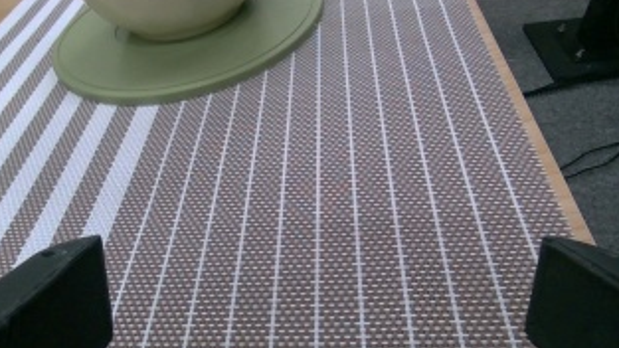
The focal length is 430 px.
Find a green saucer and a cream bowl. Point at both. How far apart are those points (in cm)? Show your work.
Green saucer: at (121, 70), depth ≈ 22.2 cm
Cream bowl: at (167, 12), depth ≈ 20.5 cm
Difference in the image plane ≈ 3.5 cm
Depth difference = 22.2 - 20.5 = 1.7 cm
Total distance = √(difference in the image plane² + depth difference²) = √(3.5² + 1.7²) = 3.9 cm
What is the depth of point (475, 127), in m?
0.163
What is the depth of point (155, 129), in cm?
19.4
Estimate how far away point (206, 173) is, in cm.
17.0
